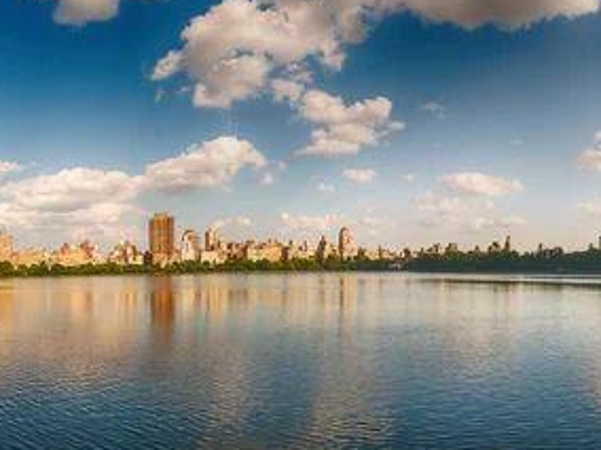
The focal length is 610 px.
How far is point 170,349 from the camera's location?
57298 mm

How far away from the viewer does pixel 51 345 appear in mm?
59226

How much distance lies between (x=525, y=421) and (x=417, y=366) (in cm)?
1529

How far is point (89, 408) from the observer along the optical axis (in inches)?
1388

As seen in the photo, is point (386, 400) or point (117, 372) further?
point (117, 372)

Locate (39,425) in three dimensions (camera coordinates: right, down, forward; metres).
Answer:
(-14.15, 10.83, 31.92)

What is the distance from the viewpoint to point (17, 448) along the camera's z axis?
1114 inches

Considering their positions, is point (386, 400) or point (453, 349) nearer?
point (386, 400)

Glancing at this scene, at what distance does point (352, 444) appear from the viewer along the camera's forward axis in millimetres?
29805

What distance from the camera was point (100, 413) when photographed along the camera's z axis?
34466 mm

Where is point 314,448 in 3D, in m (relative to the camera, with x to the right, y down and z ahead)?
(0.55, 10.52, 28.97)

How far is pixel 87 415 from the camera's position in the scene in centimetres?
3397

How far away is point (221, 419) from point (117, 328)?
1750 inches

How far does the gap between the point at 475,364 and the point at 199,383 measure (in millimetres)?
22903

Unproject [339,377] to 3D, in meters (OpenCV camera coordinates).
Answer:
(2.72, 11.14, 45.32)

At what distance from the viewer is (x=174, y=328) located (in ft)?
244

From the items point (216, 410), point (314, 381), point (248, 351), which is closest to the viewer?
point (216, 410)

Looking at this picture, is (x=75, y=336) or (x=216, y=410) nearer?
(x=216, y=410)

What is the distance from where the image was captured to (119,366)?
48.3 meters

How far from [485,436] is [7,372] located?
34.7 meters

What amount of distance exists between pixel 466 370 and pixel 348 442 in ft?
69.2

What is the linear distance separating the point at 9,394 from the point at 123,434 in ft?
42.9

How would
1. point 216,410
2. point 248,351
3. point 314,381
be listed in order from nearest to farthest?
point 216,410 < point 314,381 < point 248,351
